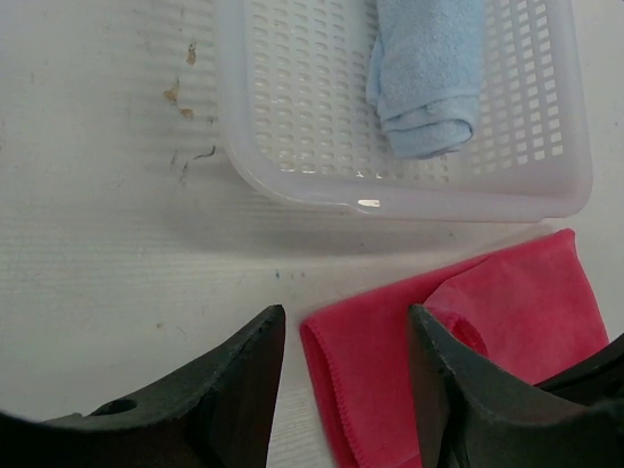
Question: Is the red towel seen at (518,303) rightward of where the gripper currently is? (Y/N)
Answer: Y

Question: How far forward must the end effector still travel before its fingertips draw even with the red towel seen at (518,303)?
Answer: 13 centimetres

